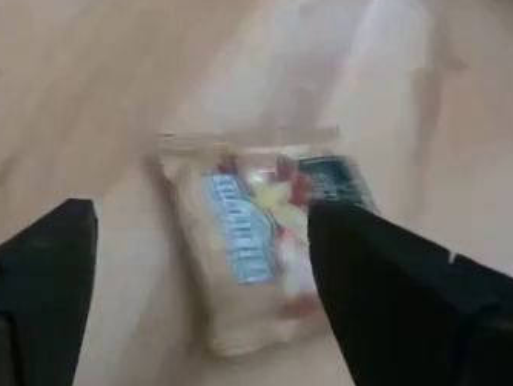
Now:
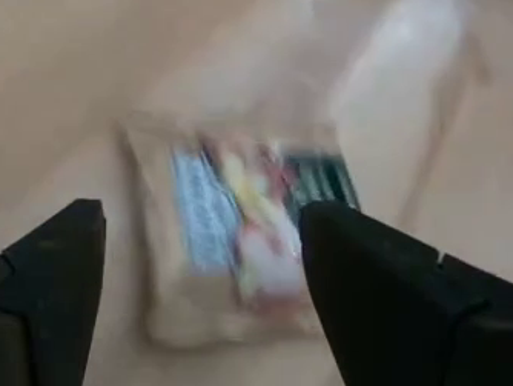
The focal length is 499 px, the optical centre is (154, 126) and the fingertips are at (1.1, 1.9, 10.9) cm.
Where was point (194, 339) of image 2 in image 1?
[248, 347]
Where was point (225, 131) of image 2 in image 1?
[243, 145]
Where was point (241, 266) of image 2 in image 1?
[282, 273]
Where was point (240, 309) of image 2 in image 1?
[286, 314]
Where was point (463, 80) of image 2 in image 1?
[438, 70]
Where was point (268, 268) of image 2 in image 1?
[303, 271]
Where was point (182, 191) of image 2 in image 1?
[217, 207]
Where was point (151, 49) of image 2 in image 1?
[163, 72]
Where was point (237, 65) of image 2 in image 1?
[241, 79]
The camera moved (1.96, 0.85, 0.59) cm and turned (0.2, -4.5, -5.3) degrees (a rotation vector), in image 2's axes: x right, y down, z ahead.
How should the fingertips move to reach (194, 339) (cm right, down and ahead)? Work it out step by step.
Same point in image 1: (248, 347)
Lens distortion: small
With the camera's turn undone = (248, 347) rotated by (-0.2, 4.5, 5.3) degrees = (268, 362)
Parallax in x = 268 - 194 = 74 px
Pixels from centre = 268 - 154 = 114 px
Depth = (focal length * move right - pixels from centre * move ahead) / parallax = (499 * 1.96 - 114 * 0.59) / 74 = (978.04 - 67.26) / 74 = 910.78 / 74 = 12.3 cm
Right of the camera = (x - centre x) * depth / focal length = (194 - 154) * 12.3 / 499 = 1.0 cm
Down from the camera = (y - centre y) * depth / focal length = (339 - 126) * 12.3 / 499 = 5.3 cm
From the fingertips = (right, down, depth) - fingertips = (1.0, 5.3, 12.3) - (1.1, 1.9, 10.9) = (-0.1, 3.4, 1.4) cm
Between the fingers? no
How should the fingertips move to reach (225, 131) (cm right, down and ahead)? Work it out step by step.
Same point in image 1: (243, 145)
Lens distortion: small
With the camera's turn undone = (243, 145) rotated by (-0.2, 4.5, 5.3) degrees = (282, 157)
Parallax in x = 282 - 225 = 57 px
Pixels from centre = 282 - 154 = 128 px
Depth = (focal length * move right - pixels from centre * move ahead) / parallax = (499 * 1.96 - 128 * 0.59) / 57 = (978.04 - 75.52) / 57 = 902.52 / 57 = 15.8 cm
Right of the camera = (x - centre x) * depth / focal length = (225 - 154) * 15.8 / 499 = 2.2 cm
Down from the camera = (y - centre y) * depth / focal length = (131 - 126) * 15.8 / 499 = 0.2 cm
From the fingertips = (right, down, depth) - fingertips = (2.2, 0.2, 15.8) - (1.1, 1.9, 10.9) = (1.1, -1.7, 4.9) cm
Between the fingers? no
